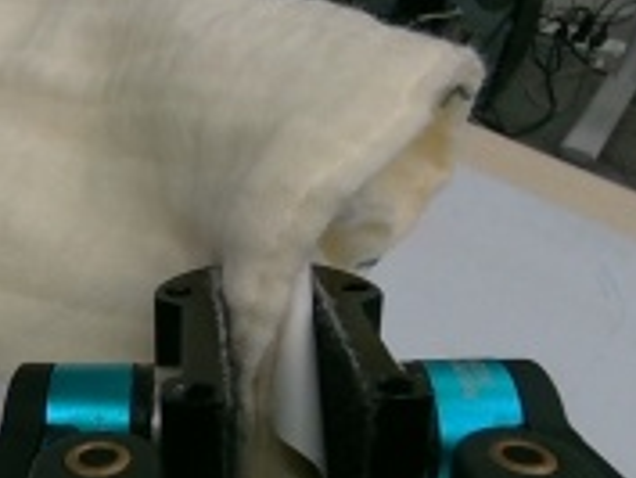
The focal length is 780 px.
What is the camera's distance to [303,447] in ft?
0.292

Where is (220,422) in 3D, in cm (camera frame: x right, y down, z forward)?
(-0.9, 1.7, 7.2)

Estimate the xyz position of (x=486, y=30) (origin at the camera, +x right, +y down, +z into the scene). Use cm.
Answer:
(32.8, -41.8, 170.5)

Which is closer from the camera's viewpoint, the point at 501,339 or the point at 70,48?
the point at 70,48

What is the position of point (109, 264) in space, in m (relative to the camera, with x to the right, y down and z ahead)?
(-0.032, 0.004, 0.115)

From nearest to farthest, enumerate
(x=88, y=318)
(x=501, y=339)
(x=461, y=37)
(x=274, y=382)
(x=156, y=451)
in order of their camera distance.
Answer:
(x=156, y=451) → (x=274, y=382) → (x=88, y=318) → (x=501, y=339) → (x=461, y=37)

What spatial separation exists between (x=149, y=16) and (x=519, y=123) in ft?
5.717

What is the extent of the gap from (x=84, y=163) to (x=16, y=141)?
13 mm

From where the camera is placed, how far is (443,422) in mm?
78

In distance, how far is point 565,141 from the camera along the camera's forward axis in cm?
163.3

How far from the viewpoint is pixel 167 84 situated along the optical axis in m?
0.116

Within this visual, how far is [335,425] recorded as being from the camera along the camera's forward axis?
0.084 m

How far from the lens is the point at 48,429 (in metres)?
0.073

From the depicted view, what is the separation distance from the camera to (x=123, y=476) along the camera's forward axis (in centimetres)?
6.1

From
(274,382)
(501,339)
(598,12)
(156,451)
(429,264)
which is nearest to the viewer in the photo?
(156,451)

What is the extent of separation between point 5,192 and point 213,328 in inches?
1.96

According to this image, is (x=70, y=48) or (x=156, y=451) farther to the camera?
(x=70, y=48)

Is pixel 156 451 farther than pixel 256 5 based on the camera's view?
No

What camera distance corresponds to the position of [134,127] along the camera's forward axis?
11.8cm

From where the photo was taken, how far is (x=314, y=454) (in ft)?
0.289

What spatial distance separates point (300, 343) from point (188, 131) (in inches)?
1.45

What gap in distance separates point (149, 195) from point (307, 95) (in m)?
0.028

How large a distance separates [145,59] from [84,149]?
0.017 m
